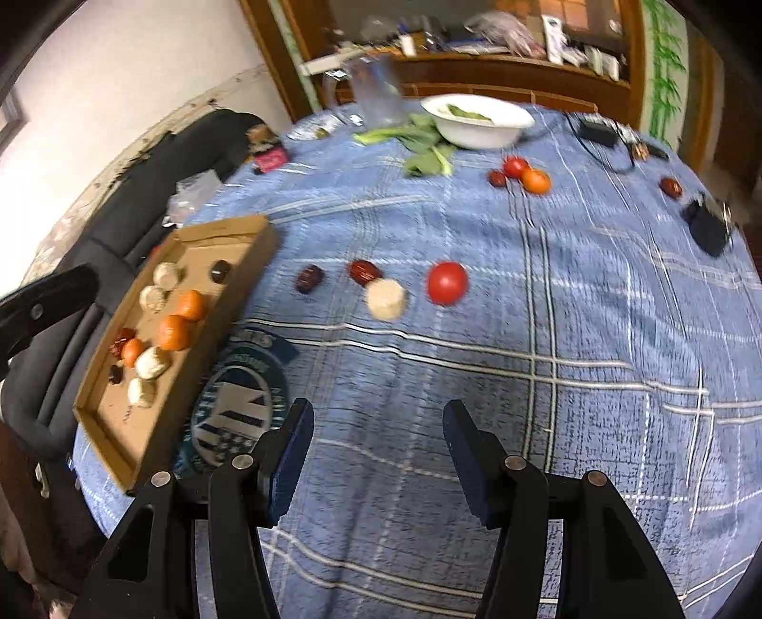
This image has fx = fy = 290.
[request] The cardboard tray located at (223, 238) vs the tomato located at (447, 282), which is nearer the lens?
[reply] the tomato
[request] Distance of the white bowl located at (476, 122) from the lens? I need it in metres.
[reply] approx. 0.261m
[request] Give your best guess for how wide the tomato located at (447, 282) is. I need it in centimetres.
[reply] approx. 3.1cm
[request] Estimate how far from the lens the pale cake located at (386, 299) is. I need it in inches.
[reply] approx. 8.1in
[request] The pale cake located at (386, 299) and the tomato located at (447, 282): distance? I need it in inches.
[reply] approx. 1.8in
